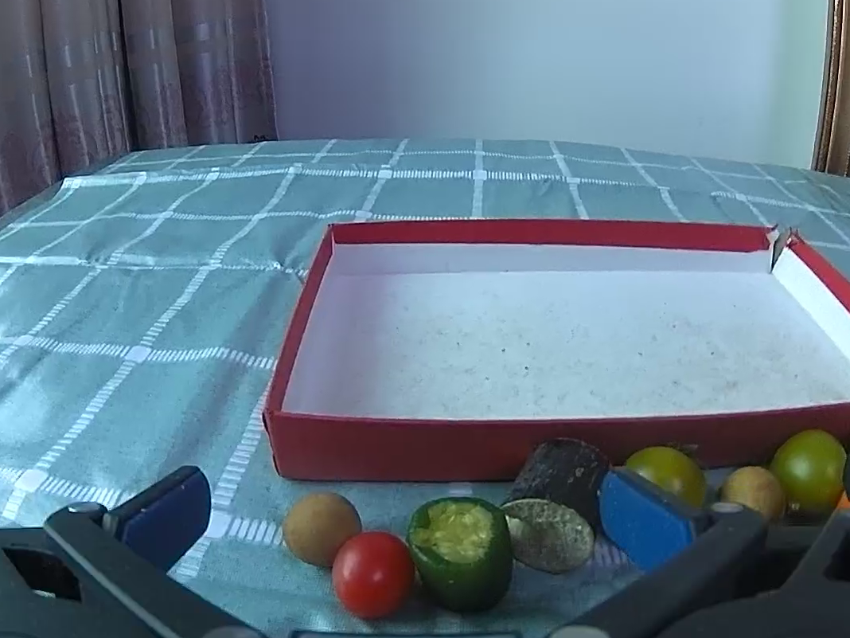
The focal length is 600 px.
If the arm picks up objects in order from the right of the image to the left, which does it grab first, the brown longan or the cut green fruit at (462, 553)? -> the cut green fruit
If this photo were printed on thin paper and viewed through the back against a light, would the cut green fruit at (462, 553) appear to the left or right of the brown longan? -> left
